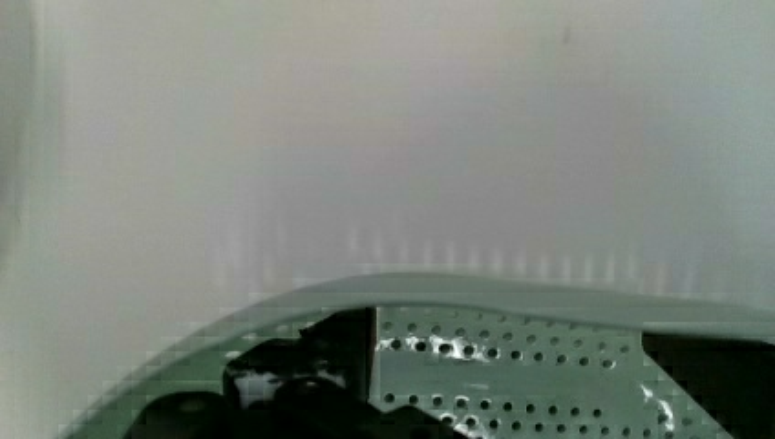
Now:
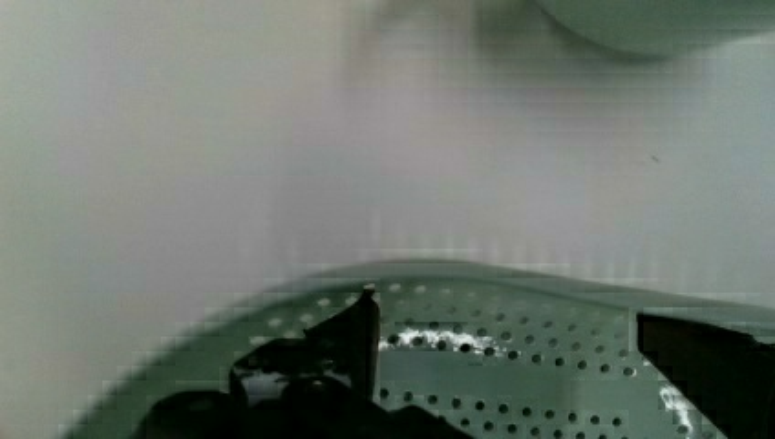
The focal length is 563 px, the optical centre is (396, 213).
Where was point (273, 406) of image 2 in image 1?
on the gripper
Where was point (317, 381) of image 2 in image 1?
on the gripper
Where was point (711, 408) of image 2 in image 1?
on the gripper
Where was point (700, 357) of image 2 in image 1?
on the gripper
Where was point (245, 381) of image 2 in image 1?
on the gripper
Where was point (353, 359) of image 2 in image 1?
on the gripper
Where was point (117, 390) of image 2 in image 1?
out of view
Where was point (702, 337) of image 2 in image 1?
on the gripper
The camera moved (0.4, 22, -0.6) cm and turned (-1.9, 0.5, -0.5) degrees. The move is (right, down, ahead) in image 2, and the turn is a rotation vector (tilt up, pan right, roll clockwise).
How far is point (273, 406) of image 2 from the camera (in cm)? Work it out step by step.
In image 1: it moves with the camera, so can't triangulate
Depth ≈ 10.4 cm
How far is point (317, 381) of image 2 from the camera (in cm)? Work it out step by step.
In image 1: it moves with the camera, so can't triangulate
Depth ≈ 10.3 cm
